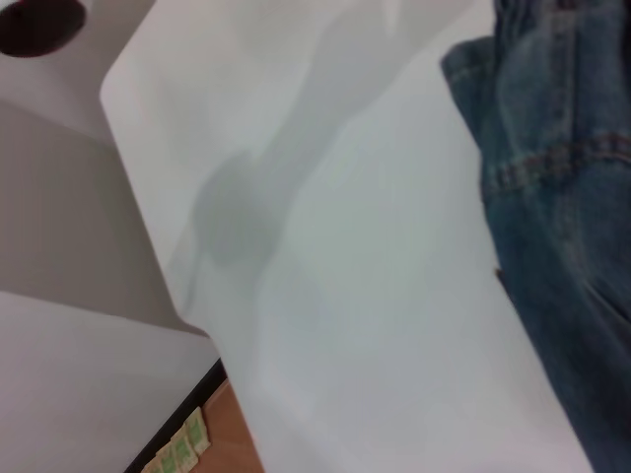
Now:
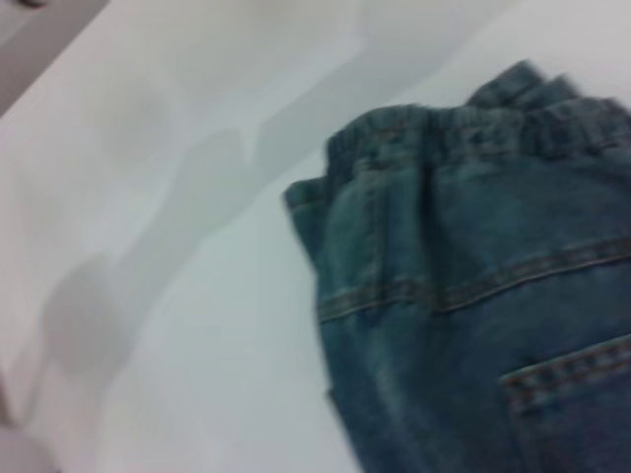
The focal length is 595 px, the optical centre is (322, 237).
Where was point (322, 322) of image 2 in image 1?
[488, 199]
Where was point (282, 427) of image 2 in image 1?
[441, 314]
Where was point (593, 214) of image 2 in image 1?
out of view
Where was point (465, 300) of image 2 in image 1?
out of view
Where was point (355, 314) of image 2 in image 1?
[538, 181]
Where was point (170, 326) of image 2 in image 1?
[316, 217]
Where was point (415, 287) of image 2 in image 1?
[620, 141]
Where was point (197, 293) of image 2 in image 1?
[343, 182]
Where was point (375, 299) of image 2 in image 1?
[565, 160]
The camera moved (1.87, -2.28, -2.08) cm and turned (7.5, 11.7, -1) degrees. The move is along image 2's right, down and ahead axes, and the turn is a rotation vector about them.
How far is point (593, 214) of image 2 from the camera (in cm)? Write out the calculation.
Match in image 1: out of view, so can't triangulate
Depth ≈ 24.0 cm
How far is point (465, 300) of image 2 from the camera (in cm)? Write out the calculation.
Match in image 1: out of view, so can't triangulate
Depth ≈ 24.4 cm
